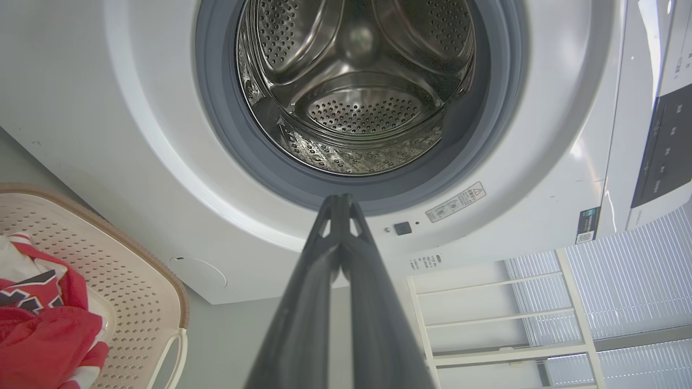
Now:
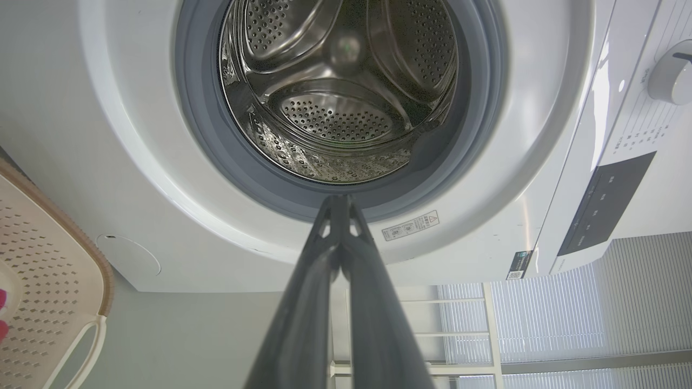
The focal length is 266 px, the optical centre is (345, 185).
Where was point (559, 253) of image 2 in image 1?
[632, 204]
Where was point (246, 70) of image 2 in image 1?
[270, 85]
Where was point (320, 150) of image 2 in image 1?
[353, 146]
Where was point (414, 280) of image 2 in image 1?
[471, 258]
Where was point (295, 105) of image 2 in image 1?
[320, 107]
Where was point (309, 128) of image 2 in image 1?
[338, 127]
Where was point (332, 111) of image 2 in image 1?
[357, 105]
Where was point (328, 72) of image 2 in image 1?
[346, 67]
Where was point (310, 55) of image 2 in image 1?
[325, 56]
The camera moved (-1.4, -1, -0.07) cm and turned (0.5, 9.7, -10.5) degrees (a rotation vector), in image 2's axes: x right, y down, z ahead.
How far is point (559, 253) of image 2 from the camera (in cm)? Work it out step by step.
In image 1: (632, 204)
Lens distortion: too large to triangulate
Depth by eye ≈ 38.0 cm
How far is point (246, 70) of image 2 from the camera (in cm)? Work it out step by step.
In image 1: (270, 85)
Lens distortion: small
Without the rotation = (270, 85) rotated by (-0.5, -9.7, 10.5) degrees = (240, 65)
Disparity in x = 240 - 246 = -6 px, too small to triangulate
Depth by eye ≈ 63.1 cm
